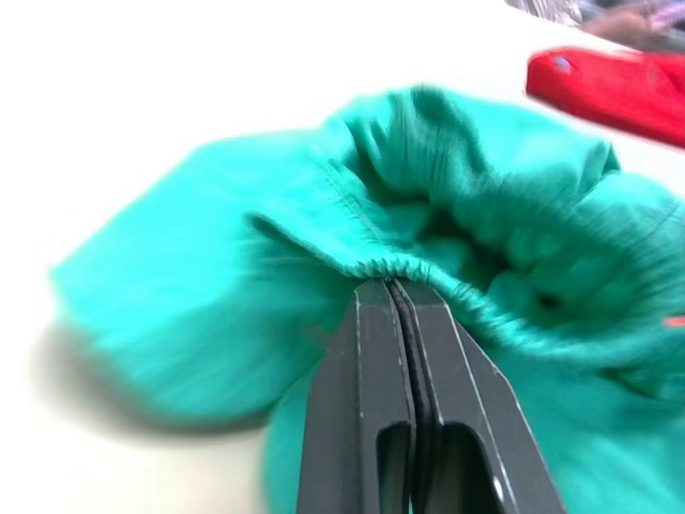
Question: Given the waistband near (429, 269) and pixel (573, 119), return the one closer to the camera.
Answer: waistband near (429, 269)

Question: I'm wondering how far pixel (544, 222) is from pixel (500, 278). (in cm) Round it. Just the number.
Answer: 2

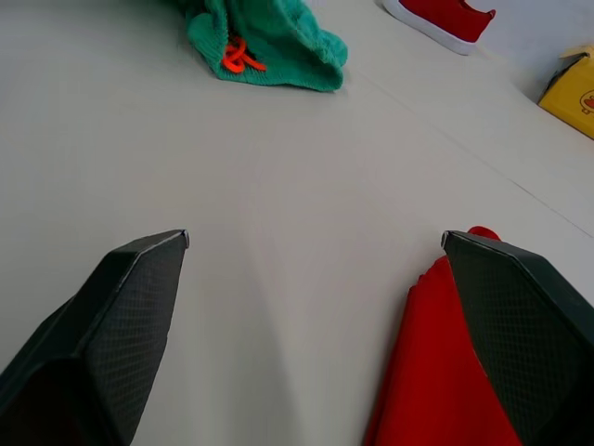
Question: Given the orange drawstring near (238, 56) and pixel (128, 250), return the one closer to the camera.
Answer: pixel (128, 250)

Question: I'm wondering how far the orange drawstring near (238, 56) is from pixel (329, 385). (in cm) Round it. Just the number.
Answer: 24

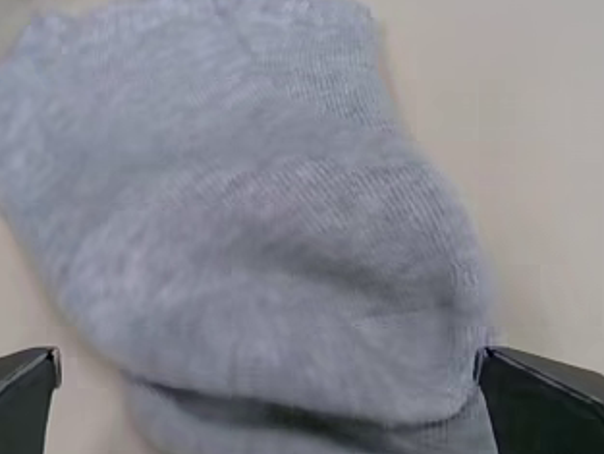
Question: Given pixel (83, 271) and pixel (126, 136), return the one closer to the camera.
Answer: pixel (83, 271)

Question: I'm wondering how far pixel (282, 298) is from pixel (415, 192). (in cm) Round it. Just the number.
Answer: 3

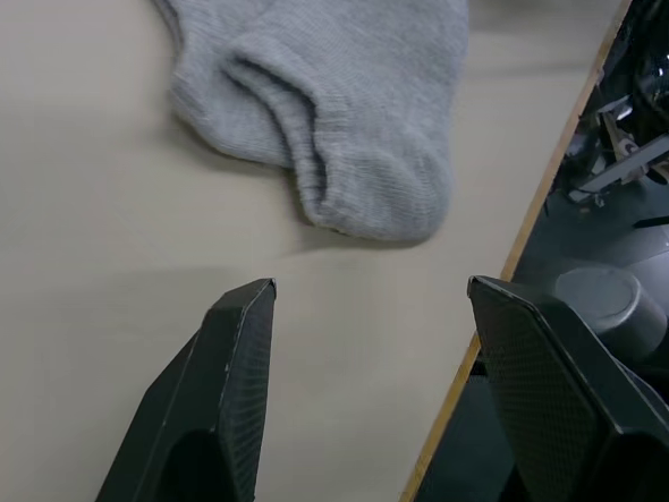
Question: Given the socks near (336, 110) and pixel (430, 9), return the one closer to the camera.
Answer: socks near (336, 110)

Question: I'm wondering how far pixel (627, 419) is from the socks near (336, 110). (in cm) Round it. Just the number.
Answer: 12

